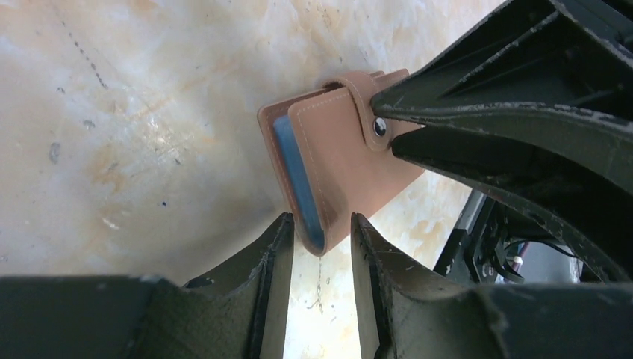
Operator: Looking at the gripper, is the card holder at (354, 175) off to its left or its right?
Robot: right
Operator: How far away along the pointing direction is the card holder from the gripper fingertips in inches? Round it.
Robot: 1
